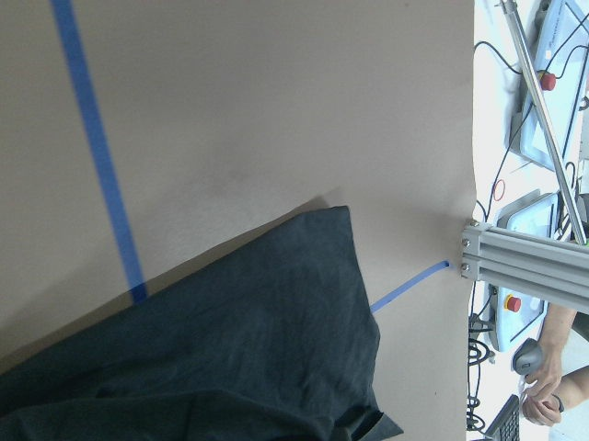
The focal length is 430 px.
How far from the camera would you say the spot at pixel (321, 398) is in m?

Around 0.404 m.

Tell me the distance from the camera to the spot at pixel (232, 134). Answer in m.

Around 0.293 m.

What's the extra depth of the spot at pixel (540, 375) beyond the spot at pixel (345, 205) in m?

Around 0.689 m.

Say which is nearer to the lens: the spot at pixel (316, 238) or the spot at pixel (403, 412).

The spot at pixel (316, 238).

